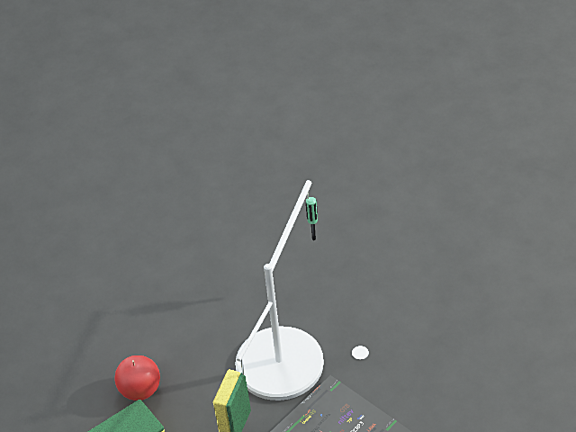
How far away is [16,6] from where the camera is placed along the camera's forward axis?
8.311 feet

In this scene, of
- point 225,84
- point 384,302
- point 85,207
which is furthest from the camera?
point 225,84

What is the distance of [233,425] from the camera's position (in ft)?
5.612

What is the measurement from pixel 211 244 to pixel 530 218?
513 mm

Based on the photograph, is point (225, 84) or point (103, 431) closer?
point (103, 431)

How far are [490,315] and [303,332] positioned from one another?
0.923 feet

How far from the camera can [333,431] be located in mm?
1778

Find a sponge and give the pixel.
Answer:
(232, 402)

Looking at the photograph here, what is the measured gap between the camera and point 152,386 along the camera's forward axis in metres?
1.824

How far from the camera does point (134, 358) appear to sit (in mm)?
1832

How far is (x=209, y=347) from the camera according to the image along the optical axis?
6.266 ft

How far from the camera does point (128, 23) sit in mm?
2470

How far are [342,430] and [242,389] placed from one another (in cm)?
16.4

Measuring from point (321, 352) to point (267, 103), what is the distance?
576 mm

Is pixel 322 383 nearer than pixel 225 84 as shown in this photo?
Yes

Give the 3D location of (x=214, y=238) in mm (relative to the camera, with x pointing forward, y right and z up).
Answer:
(2064, -119, -36)

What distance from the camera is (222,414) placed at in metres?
1.698

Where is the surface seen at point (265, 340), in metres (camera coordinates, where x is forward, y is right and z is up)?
(1.894, -0.034, -0.185)
